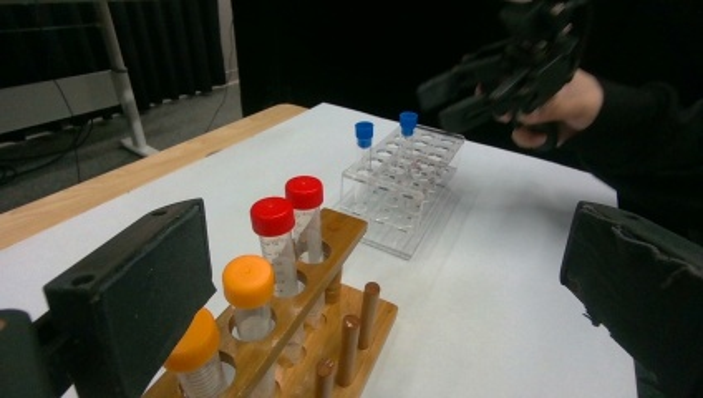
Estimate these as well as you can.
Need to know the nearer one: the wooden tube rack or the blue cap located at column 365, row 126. wooden tube rack
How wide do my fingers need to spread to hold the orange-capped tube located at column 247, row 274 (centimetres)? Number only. 1.6
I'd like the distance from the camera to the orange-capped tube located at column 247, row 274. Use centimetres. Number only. 14.7
